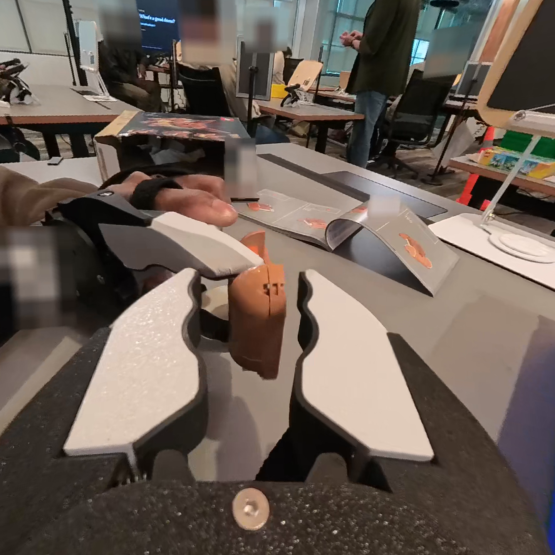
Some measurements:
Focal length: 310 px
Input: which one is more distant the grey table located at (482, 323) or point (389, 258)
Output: point (389, 258)
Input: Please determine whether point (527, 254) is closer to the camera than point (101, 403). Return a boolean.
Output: false
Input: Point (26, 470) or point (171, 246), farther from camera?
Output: point (171, 246)
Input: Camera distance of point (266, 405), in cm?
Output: 21.7 cm
